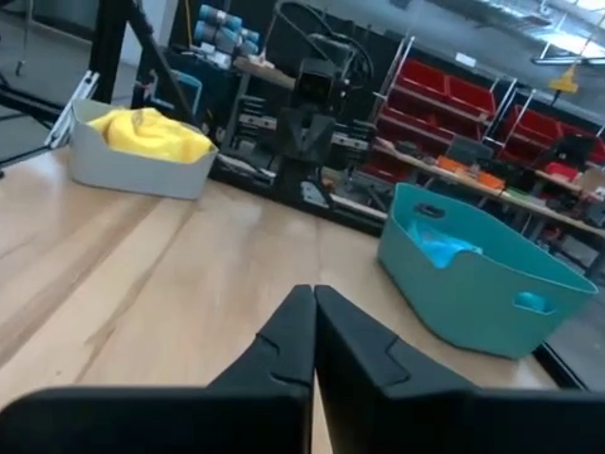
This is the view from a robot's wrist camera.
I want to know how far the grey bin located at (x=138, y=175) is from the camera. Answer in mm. 537 millimeters
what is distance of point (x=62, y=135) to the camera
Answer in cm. 58.6 centimeters
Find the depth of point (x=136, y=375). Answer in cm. 27.6 centimeters
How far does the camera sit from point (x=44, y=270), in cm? 33.5 centimeters
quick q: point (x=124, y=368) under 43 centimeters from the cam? Yes
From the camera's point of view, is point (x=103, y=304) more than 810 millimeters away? No
